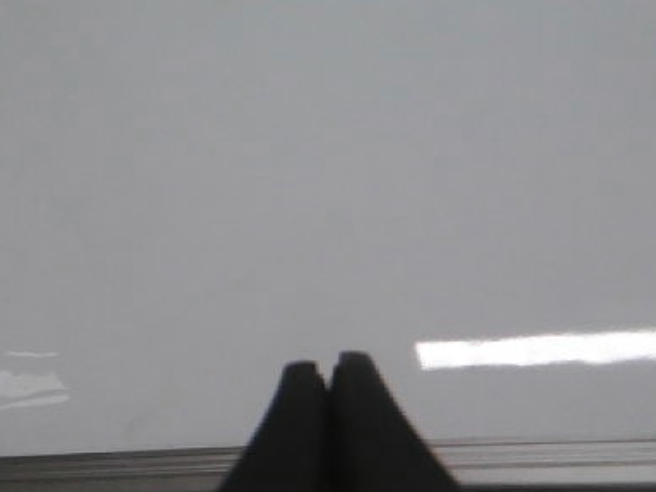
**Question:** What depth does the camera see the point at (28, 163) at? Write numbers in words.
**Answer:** Three hundred eighty-seven millimetres

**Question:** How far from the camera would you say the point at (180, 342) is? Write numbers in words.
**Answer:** Three hundred fifty-five millimetres

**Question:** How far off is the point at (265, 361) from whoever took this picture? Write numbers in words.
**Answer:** Three hundred forty-seven millimetres

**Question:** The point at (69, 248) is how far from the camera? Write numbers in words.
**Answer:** Three hundred seventy-four millimetres

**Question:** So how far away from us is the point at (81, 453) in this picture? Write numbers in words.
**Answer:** Three hundred fifty-six millimetres

